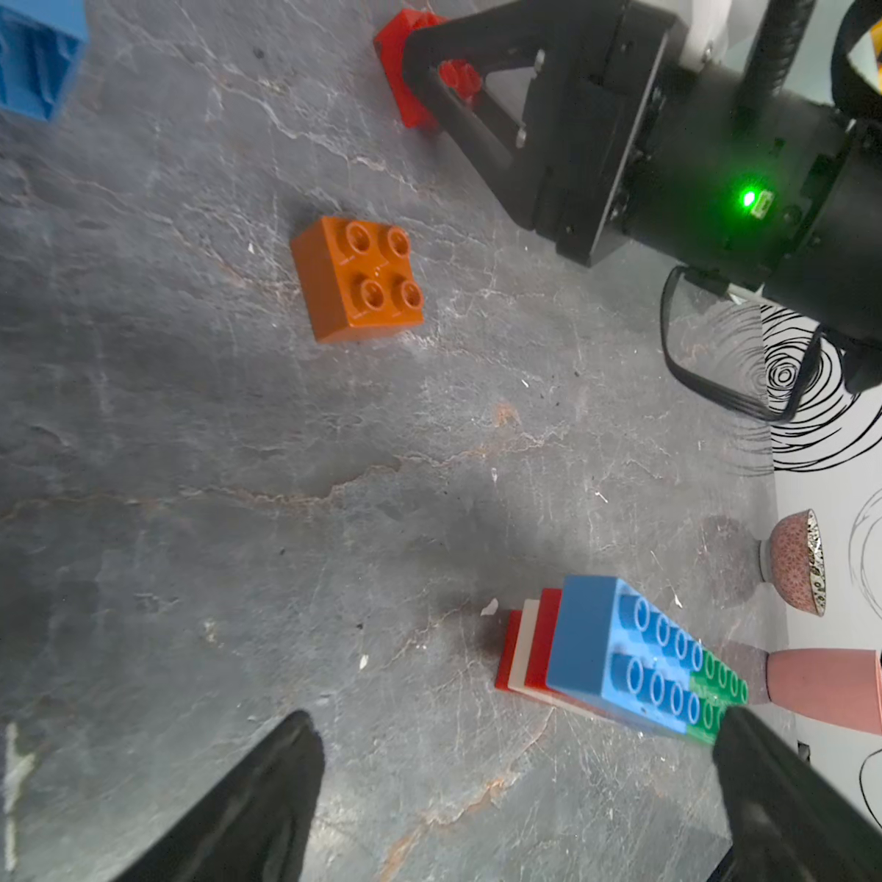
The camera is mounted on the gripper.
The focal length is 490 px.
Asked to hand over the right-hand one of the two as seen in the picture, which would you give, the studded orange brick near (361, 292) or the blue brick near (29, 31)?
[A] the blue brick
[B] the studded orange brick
[B] the studded orange brick

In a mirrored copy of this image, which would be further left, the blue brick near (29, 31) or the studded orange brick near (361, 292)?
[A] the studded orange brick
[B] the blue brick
[A] the studded orange brick

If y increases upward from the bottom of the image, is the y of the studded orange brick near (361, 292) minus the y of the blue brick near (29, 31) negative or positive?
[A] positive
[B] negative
[B] negative

